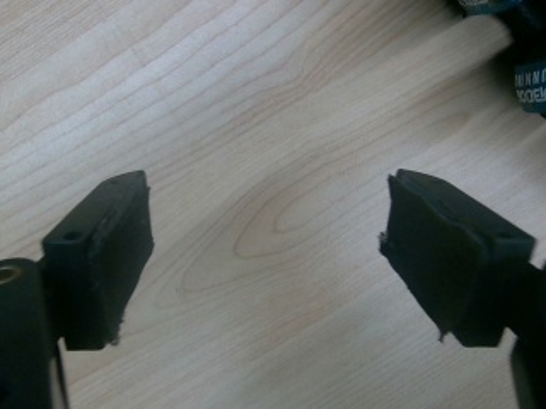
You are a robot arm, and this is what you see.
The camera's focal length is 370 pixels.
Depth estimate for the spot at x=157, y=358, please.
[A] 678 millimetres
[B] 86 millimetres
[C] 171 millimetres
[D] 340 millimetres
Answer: C
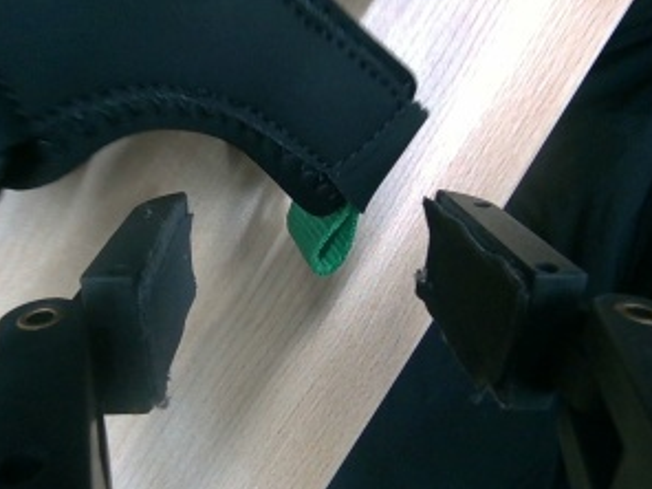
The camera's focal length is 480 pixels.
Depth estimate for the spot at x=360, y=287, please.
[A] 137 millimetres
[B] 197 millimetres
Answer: A
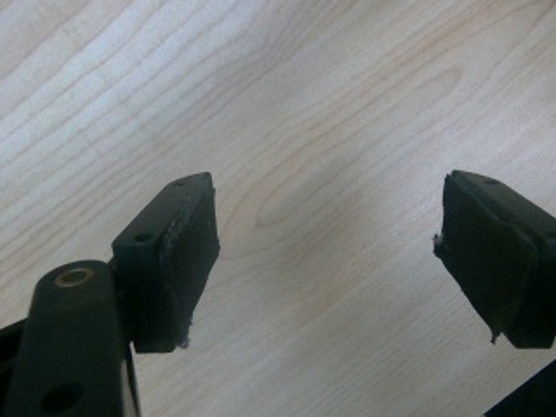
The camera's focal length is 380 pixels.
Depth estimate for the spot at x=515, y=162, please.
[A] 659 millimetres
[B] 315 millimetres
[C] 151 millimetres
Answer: C
